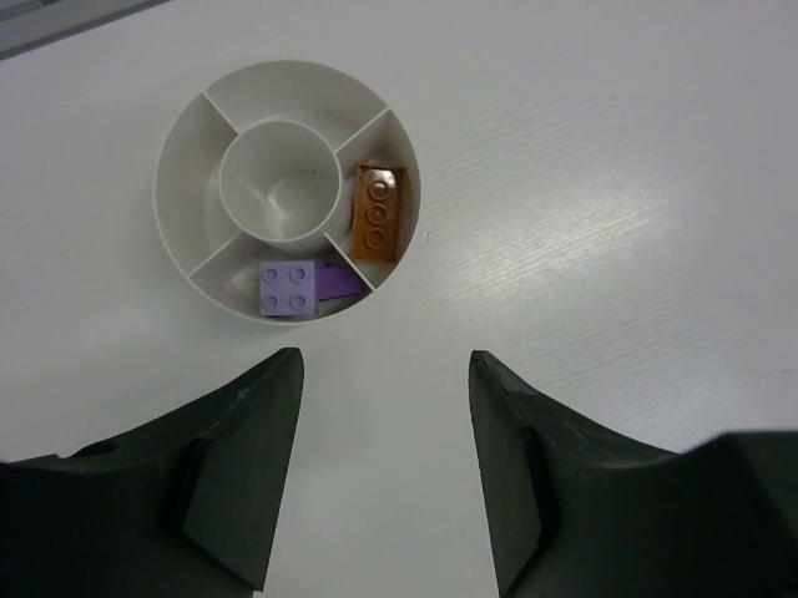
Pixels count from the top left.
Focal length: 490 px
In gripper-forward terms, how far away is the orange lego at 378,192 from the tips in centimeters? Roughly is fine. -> 17 centimeters from the fingertips.
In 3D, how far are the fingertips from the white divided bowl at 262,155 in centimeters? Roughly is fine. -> 18 centimeters away.
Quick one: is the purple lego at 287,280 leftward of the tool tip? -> yes
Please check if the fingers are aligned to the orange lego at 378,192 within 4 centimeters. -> no
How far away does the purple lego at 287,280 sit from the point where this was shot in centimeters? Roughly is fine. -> It's roughly 28 centimeters from the lens.
